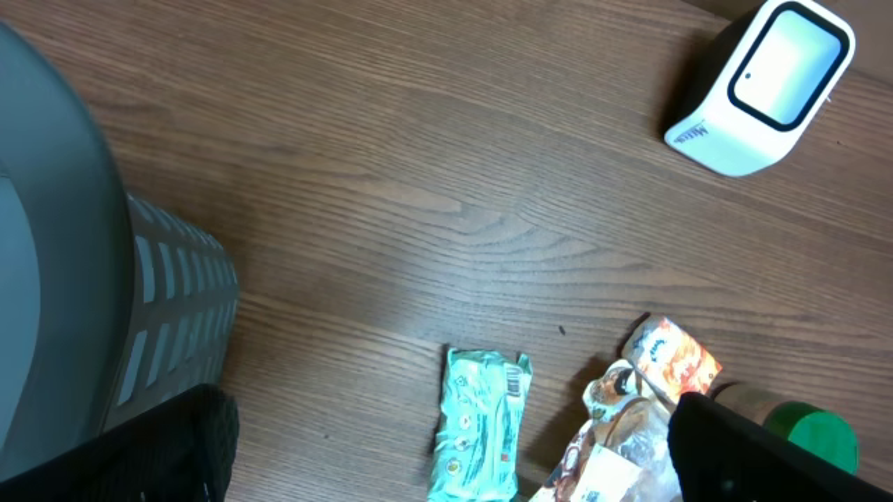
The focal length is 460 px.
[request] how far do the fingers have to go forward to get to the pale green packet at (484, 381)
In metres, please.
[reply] approx. 0.21 metres
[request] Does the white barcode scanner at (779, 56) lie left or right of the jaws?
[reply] right
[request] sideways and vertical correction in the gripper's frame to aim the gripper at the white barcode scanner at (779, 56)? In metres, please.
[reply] 0.26 metres to the right; 0.06 metres up
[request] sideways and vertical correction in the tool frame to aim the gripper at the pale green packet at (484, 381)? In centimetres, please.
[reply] 3 centimetres to the right; 18 centimetres down
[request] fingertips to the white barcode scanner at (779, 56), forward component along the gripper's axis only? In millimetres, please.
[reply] approx. 321 millimetres
